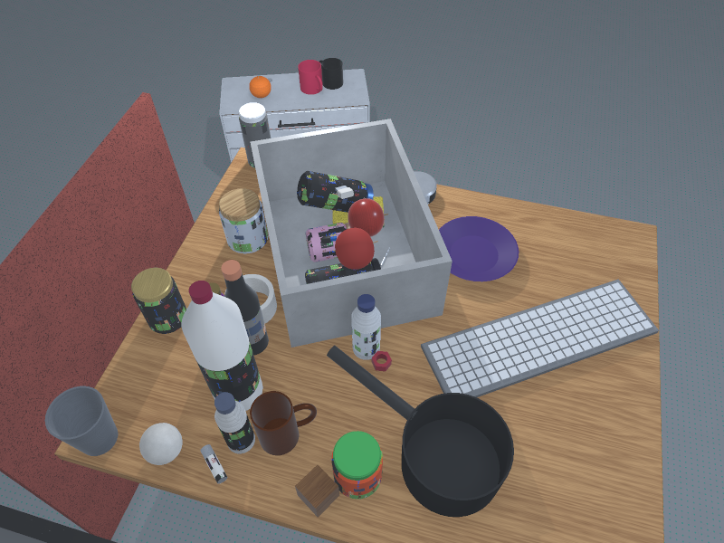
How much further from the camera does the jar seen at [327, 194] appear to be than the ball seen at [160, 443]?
~25.6 cm
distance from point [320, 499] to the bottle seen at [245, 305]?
~33.2 cm
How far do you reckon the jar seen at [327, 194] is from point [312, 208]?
~14.3 cm
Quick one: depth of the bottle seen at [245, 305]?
~100.1 cm
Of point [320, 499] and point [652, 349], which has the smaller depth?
point [320, 499]
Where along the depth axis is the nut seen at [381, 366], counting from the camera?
~108.1 cm
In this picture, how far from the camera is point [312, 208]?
~134.1 cm
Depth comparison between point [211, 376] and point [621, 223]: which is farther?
point [621, 223]
